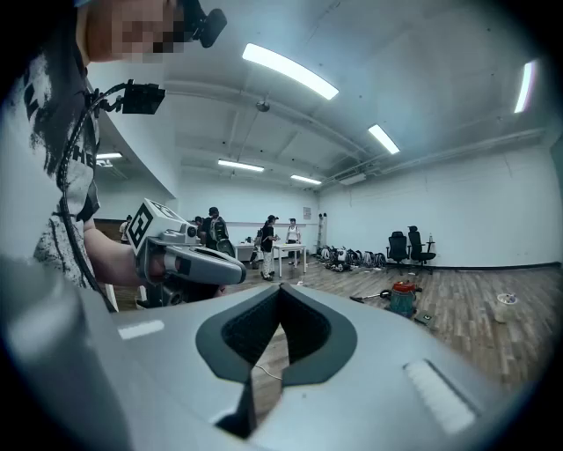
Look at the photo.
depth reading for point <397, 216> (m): 3.3
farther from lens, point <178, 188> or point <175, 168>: point <178, 188>
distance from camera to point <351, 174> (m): 4.0
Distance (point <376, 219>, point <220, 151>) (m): 5.2
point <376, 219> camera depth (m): 3.9
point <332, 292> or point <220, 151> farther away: point <220, 151>
